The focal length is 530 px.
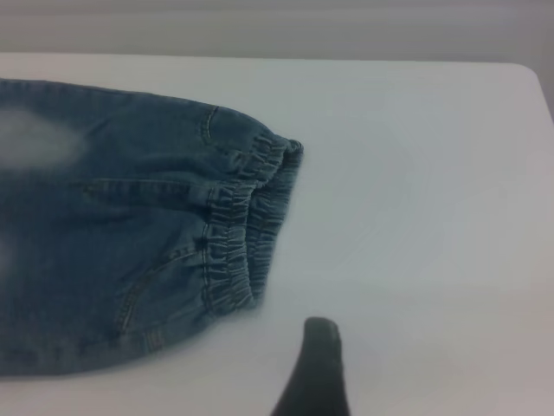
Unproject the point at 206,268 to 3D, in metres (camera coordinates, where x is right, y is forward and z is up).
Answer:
(-0.061, 0.482, -0.051)

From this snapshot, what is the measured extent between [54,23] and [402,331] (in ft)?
2.365

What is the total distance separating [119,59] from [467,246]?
1.793 feet

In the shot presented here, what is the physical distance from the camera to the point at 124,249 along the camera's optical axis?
1.628ft

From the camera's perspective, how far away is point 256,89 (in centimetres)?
70.7

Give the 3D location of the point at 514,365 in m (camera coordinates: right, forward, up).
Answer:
(0.202, 0.444, -0.128)

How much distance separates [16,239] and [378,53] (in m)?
0.580

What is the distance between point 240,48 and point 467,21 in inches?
13.39

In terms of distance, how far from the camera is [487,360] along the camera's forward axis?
44.7cm

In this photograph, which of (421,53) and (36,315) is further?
(421,53)

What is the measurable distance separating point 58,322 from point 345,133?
1.250ft

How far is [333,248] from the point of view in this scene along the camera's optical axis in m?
0.524

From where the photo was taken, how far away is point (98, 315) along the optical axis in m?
0.458

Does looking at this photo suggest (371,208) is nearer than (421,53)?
Yes

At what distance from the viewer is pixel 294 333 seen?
465 mm

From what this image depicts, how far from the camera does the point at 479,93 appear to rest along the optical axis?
2.211 ft

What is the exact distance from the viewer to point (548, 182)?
572mm

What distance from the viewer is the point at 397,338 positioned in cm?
46.1

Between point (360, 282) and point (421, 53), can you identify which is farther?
point (421, 53)

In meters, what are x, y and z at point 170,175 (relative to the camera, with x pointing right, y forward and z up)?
(-0.105, 0.545, 0.038)

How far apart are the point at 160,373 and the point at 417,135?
1.309 ft
